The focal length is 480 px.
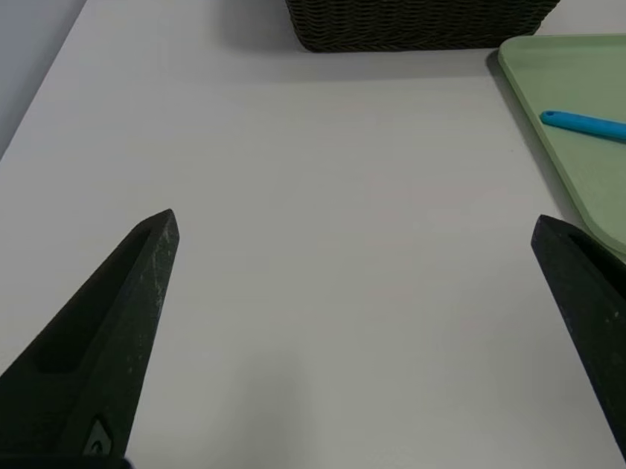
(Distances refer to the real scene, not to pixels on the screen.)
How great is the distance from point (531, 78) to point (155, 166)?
0.34 meters

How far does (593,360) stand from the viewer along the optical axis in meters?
0.10

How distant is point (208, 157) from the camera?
37.3cm

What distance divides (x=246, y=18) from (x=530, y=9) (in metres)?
0.28

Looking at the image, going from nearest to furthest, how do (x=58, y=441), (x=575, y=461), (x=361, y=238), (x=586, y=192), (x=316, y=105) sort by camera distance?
(x=58, y=441)
(x=575, y=461)
(x=361, y=238)
(x=586, y=192)
(x=316, y=105)

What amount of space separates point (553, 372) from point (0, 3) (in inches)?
19.63

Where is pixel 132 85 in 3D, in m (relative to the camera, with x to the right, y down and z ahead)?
(-0.164, -0.135, 0.439)

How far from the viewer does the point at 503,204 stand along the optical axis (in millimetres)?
337

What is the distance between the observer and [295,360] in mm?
265

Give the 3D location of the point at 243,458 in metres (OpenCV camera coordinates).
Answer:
(-0.034, 0.109, 0.231)

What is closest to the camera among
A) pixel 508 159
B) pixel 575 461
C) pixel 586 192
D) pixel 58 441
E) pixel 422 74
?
pixel 58 441

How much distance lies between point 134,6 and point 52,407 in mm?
574

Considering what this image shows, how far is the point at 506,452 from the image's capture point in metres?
0.23

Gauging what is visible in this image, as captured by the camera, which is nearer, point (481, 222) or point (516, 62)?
point (481, 222)

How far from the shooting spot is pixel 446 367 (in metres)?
0.26

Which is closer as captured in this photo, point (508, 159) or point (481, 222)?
point (481, 222)

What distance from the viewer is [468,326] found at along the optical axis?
275 millimetres

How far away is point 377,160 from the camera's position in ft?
1.21

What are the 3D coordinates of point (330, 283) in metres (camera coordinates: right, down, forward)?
(0.011, 0.030, 0.296)

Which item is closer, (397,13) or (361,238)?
(361,238)

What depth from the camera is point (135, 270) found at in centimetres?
9.7

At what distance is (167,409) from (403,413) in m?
0.12

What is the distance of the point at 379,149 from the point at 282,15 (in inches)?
9.40
